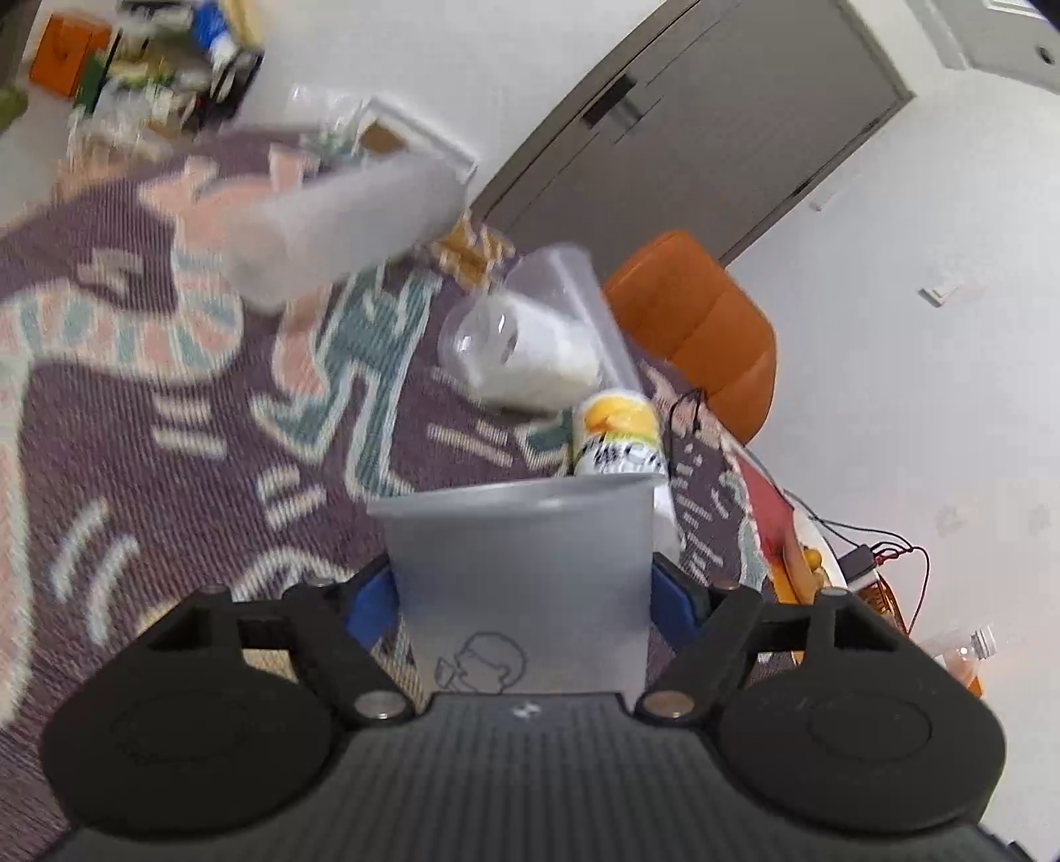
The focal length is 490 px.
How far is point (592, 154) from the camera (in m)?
1.464
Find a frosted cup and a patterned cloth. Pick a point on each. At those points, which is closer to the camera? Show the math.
Frosted cup: at (524, 585), depth ~ 10.8 cm
Patterned cloth: at (185, 438), depth ~ 16.7 cm
Comparison: 10.8 < 16.7
Closer to the camera: frosted cup
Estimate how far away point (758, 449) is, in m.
1.229
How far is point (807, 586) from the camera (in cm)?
52.9
